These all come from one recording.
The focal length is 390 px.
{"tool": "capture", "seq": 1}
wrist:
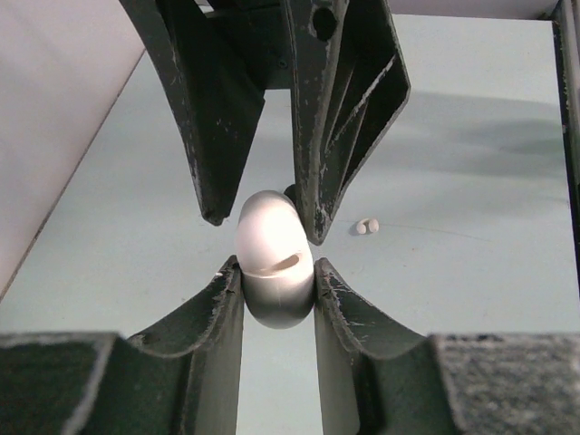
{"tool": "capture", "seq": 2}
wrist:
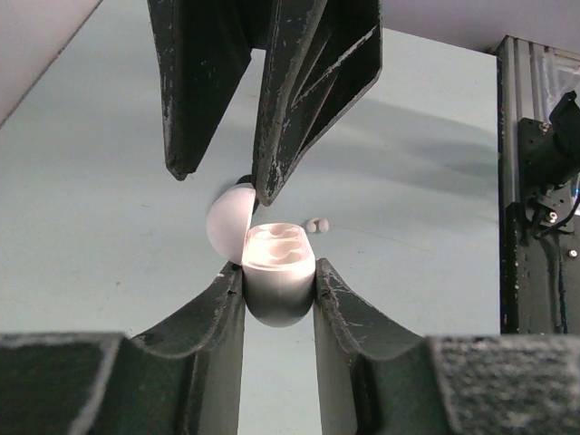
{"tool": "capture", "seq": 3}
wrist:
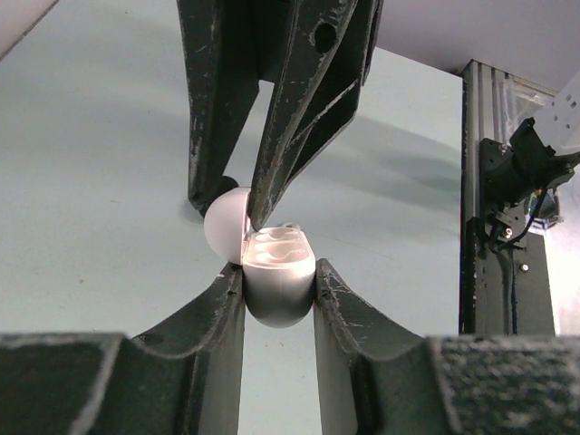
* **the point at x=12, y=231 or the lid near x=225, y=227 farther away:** the point at x=12, y=231
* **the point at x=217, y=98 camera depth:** 15.4 cm
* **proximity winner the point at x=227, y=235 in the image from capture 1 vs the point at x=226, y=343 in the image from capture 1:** the point at x=226, y=343 in the image from capture 1
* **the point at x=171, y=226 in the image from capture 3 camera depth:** 48.2 cm
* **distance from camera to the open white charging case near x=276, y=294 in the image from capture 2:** 12.1 cm
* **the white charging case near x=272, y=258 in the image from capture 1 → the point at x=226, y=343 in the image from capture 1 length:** 4.3 cm
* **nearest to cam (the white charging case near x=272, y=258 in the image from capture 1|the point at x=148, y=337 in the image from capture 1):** the point at x=148, y=337 in the image from capture 1
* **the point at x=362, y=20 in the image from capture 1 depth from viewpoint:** 13.9 cm
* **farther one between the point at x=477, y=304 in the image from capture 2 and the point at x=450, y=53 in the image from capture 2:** the point at x=450, y=53 in the image from capture 2
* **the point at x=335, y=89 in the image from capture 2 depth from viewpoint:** 16.3 cm
